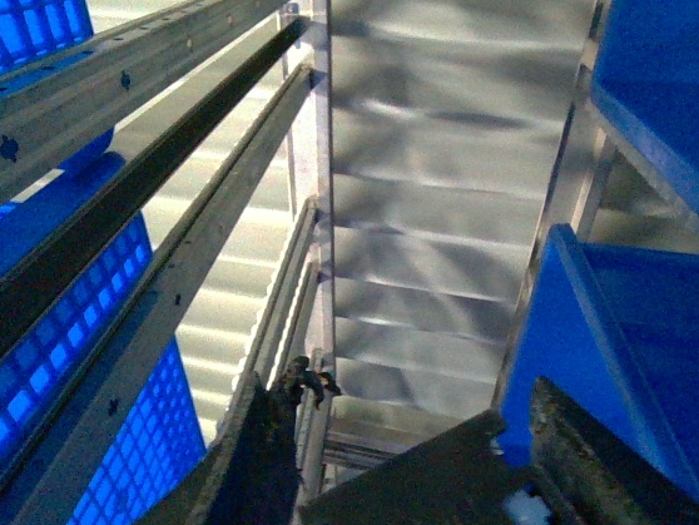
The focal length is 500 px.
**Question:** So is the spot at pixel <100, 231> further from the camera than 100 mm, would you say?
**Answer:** yes

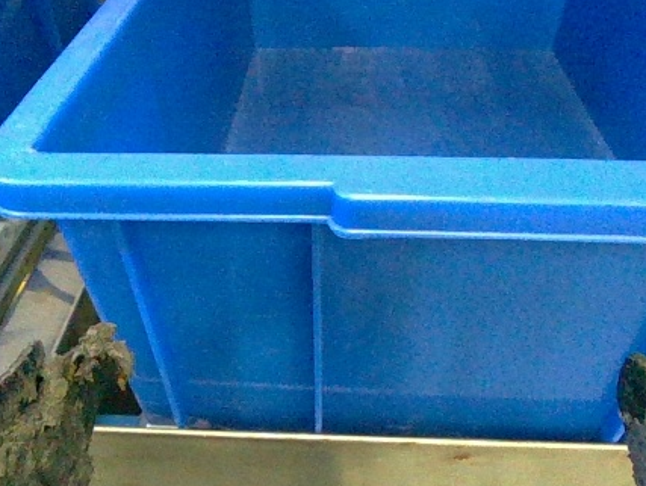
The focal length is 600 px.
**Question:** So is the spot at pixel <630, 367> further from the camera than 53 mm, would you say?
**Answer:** yes

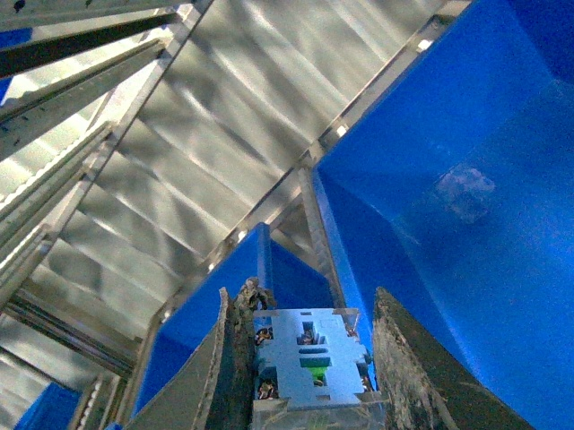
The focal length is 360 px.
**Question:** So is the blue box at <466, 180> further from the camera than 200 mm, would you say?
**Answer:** yes

